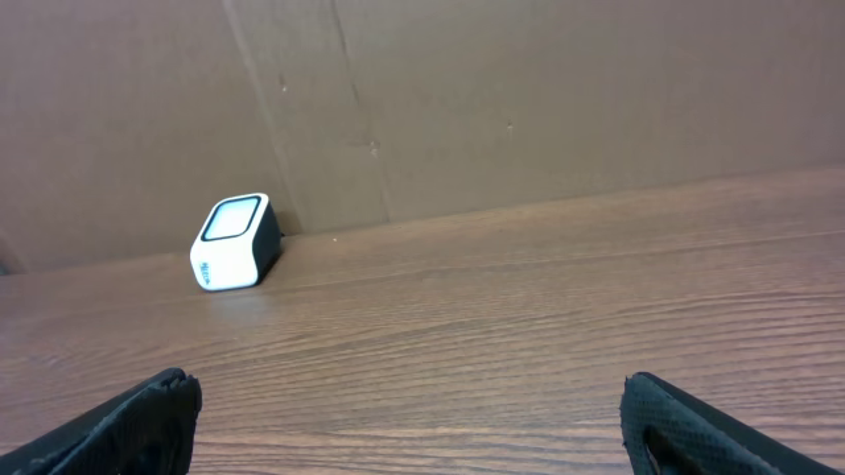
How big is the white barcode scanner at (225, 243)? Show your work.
Real size ≈ 12.1 cm
Edge pixels: (190, 251), (281, 233)
Apparent size = √((281 − 190)² + (251 − 233)²) = 93 px
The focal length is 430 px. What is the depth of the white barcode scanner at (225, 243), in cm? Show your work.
Depth = focal length × real size / apparent size = 430 × 12.1 / 93 = 55.9 cm
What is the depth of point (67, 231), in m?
0.772
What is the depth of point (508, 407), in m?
0.308
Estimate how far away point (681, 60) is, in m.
0.508
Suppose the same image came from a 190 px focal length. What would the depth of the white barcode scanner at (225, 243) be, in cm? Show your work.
Depth = focal length × real size / apparent size = 190 × 12.1 / 93 = 24.7 cm
